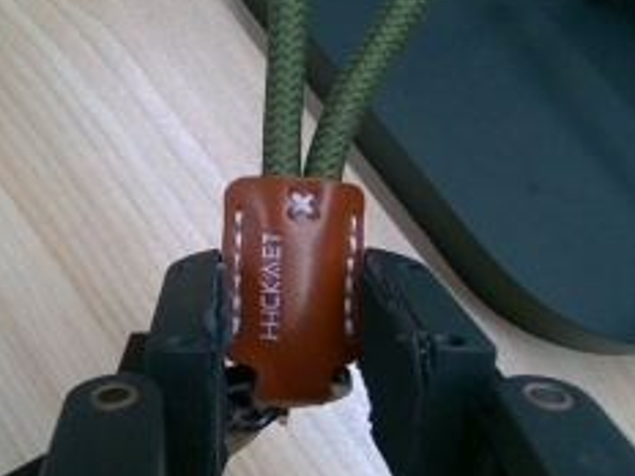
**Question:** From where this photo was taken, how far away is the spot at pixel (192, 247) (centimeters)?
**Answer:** ~23.1 cm

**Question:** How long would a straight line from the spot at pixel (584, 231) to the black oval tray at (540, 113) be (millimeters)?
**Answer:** ~54 mm

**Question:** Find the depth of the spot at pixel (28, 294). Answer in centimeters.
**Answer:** ~21.4 cm

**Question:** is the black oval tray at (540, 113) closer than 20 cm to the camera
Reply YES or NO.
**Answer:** NO

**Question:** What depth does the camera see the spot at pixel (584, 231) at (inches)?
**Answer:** ~10.2 in

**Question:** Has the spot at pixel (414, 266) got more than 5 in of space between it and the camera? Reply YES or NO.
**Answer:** NO

